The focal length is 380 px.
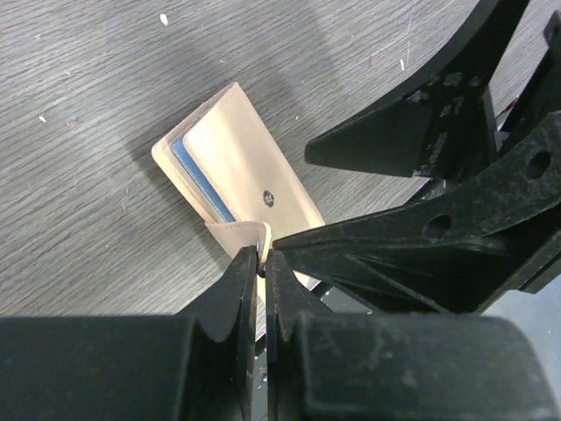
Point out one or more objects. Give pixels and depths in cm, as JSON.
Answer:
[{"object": "credit cards", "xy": [202, 181], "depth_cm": 17.7}]

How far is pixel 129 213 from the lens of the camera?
0.19 metres

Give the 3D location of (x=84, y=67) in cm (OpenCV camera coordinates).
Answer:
(-9.4, -6.9, 17.7)

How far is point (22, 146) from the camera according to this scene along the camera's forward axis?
16.6 cm

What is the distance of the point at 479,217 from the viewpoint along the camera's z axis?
0.11m

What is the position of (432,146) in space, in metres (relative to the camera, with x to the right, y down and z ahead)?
(0.077, -0.033, 0.196)

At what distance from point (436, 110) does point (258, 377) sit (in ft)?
0.62

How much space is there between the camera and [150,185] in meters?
0.20

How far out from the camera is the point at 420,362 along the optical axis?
0.03 metres

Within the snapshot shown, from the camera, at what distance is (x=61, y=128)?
0.17 metres

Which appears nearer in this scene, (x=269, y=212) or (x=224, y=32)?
(x=269, y=212)

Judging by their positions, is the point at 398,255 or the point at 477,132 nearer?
the point at 398,255

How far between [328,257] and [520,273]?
6.7 centimetres

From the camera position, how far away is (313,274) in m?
0.17

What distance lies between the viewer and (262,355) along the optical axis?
0.25 metres

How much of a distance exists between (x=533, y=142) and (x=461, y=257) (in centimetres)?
5.0

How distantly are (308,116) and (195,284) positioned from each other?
0.13m

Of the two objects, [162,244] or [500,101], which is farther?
[500,101]
